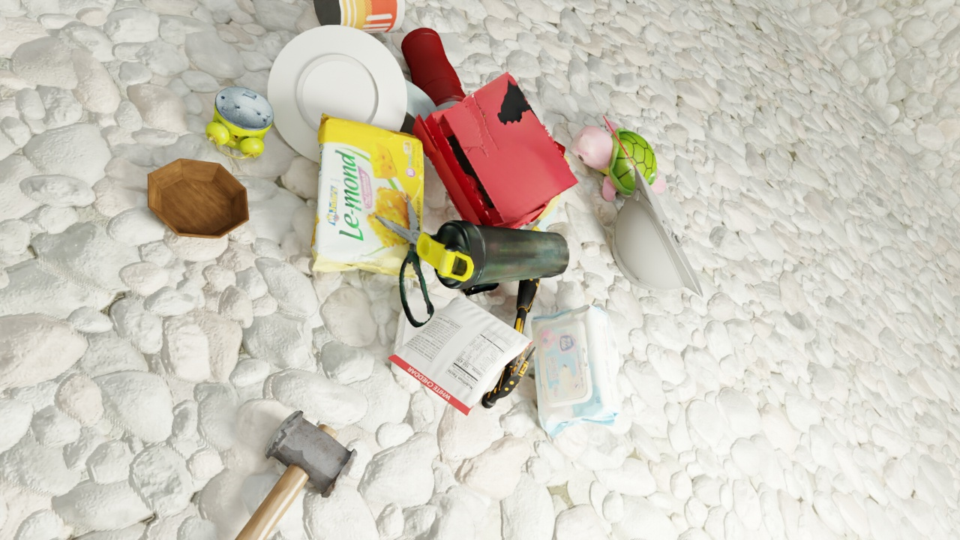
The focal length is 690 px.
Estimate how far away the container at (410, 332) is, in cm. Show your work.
Edges: (445, 297), (398, 383)
Actual span across the line of sight ≈ 13.6 cm
Span in pixels = √((445 - 398)² + (383 - 297)²) = 98 px
Depth = focal length · actual span / span in pixels = 690 · 13.6 / 98 = 95.8 cm
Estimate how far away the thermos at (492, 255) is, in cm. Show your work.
Edges: (437, 270), (569, 252)
Actual span across the line of sight ≈ 19.0 cm
Span in pixels = √((569 - 437)² + (270 - 252)²) = 133 px
Depth = focal length · actual span / span in pixels = 690 · 19.0 / 133 = 98.6 cm
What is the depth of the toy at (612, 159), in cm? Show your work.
Edges: (605, 117), (657, 193)
Actual span across the line of sight ≈ 18.7 cm
Span in pixels = √((657 - 605)² + (193 - 117)²) = 92 px
Depth = focal length · actual span / span in pixels = 690 · 18.7 / 92 = 140.2 cm
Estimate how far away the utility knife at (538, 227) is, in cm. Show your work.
Edges: (550, 201), (549, 277)
Actual span across the line of sight ≈ 13.3 cm
Span in pixels = √((550 - 549)² + (277 - 201)²) = 76 px
Depth = focal length · actual span / span in pixels = 690 · 13.3 / 76 = 120.8 cm
